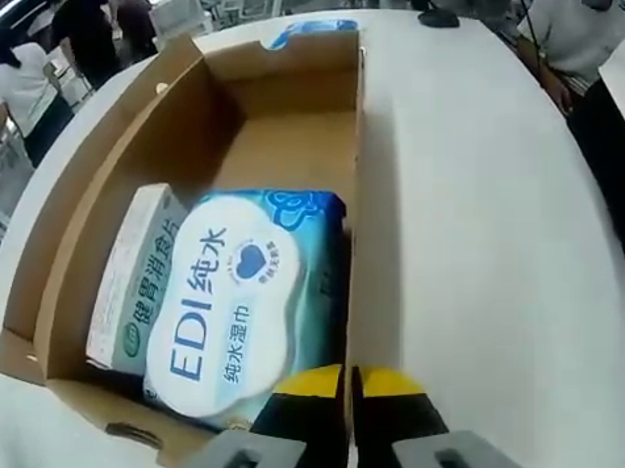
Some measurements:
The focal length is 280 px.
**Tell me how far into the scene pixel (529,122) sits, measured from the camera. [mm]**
Looks like 229mm.

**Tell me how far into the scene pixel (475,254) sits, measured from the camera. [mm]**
Looks like 168mm.

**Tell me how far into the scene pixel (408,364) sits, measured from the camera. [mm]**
Looks like 142mm.

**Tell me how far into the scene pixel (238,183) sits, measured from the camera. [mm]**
Looks like 232mm.

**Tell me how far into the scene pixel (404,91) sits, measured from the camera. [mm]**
Looks like 276mm.

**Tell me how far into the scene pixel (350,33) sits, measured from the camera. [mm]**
Looks like 188mm.

